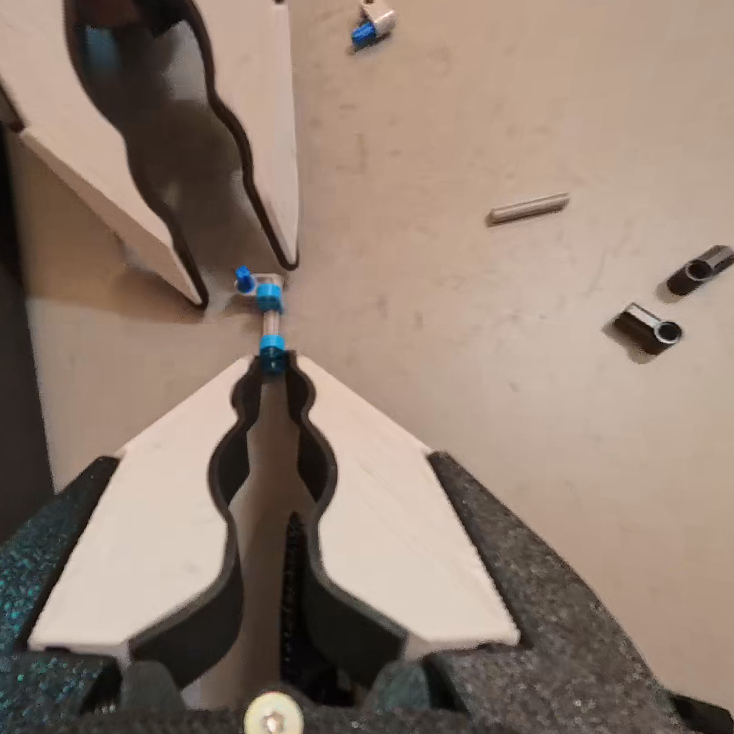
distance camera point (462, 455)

148 millimeters

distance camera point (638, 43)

199 millimeters

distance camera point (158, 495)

79 millimeters

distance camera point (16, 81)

113 millimeters

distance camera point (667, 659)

133 millimeters

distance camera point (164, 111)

188 millimeters

